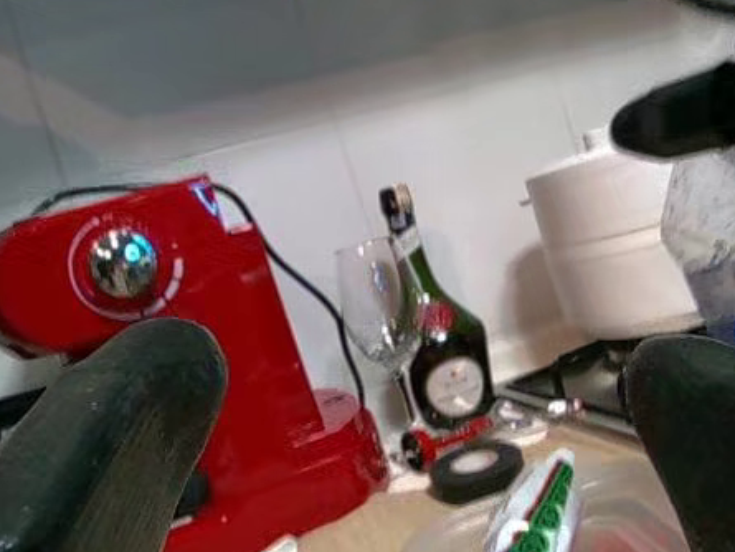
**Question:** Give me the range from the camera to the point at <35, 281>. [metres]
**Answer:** 0.461 m, roughly.

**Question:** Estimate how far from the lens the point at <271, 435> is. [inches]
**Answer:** It's roughly 19.7 in from the lens.

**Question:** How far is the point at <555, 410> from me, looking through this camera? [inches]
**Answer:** 22.5 in.

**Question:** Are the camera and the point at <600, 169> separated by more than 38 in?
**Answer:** no

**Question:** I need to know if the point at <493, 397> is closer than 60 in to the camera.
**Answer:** yes

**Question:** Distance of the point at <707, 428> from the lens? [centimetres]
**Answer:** Somewhere near 7.9 cm.

